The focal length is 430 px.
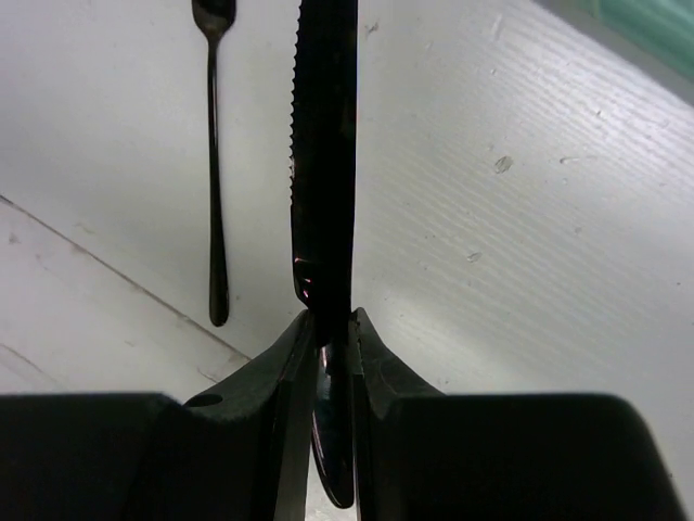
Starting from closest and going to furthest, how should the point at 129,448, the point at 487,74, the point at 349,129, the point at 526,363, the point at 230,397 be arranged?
the point at 129,448 < the point at 230,397 < the point at 349,129 < the point at 487,74 < the point at 526,363

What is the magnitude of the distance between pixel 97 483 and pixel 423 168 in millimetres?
197

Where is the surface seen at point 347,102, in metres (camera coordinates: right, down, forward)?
(0.000, -0.047, 0.124)

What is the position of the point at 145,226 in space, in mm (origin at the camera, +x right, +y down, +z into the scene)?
(-116, -21, 243)

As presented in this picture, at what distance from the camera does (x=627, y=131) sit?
0.623ft

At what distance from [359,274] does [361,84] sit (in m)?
0.09

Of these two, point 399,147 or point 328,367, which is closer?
point 328,367

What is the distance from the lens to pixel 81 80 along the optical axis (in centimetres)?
23.3

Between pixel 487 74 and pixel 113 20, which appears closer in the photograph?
pixel 487 74

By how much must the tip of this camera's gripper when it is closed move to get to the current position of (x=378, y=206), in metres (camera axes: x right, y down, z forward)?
(0.020, -0.048, 0.068)

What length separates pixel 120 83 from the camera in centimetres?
22.9

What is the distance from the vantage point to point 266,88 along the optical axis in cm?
21.6

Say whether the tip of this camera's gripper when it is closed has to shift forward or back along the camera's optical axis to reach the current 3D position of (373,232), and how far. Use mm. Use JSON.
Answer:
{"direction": "forward", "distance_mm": 71}

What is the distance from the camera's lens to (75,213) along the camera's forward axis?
25.0 centimetres

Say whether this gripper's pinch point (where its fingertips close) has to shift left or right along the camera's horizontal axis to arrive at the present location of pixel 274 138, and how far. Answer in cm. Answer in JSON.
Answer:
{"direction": "left", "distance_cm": 3.3}

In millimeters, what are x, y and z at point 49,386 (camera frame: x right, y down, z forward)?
(-190, 78, 269)

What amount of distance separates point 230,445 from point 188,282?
0.21 metres

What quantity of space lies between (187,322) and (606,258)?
22.3 cm

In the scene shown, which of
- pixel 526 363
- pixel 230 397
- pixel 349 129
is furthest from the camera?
pixel 526 363

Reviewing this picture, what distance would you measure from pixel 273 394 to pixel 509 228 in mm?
163

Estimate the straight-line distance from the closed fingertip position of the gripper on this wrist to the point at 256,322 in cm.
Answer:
10.5

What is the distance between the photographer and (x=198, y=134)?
227 mm

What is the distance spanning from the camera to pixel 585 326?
0.21 meters

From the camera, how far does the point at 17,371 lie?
0.27 meters

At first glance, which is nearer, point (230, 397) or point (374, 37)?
point (230, 397)

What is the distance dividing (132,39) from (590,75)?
227 mm

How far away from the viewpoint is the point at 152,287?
0.25 metres
